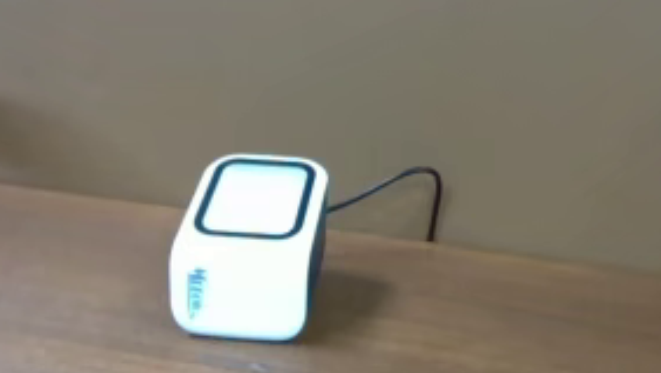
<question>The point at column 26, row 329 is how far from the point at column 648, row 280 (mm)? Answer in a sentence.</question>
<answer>My estimate is 447 mm.</answer>
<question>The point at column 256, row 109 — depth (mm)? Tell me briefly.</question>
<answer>Roughly 661 mm.</answer>
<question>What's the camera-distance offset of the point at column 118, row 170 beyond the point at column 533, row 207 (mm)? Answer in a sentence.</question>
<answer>My estimate is 126 mm.</answer>
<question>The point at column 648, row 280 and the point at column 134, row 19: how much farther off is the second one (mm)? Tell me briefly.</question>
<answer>Roughly 105 mm farther from the camera.</answer>
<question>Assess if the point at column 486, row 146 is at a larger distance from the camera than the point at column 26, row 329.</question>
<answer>Yes.</answer>
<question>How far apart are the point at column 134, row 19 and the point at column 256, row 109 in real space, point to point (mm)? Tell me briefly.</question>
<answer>Roughly 125 mm.</answer>
